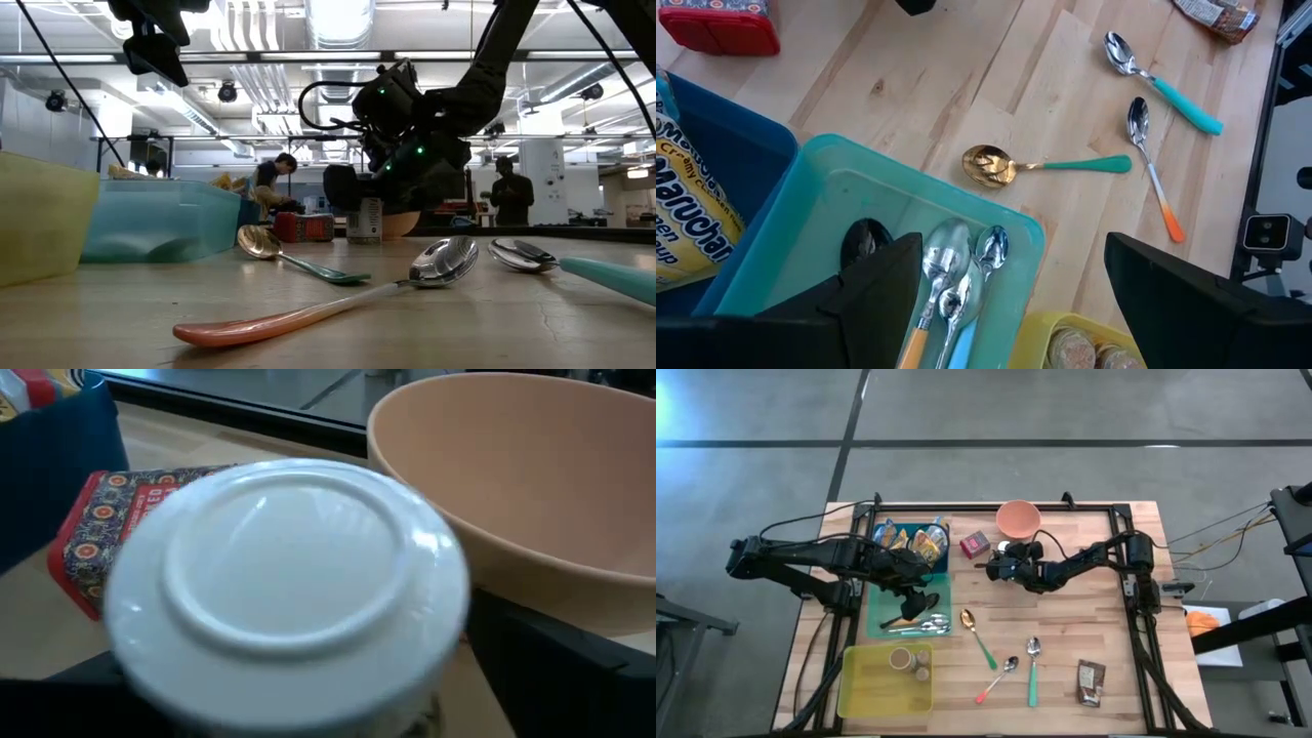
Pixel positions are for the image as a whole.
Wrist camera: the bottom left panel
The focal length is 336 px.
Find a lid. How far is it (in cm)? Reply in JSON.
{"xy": [285, 578], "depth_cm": 3.9}
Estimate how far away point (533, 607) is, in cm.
9.2
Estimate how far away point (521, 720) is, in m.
0.082
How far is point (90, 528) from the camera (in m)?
0.138
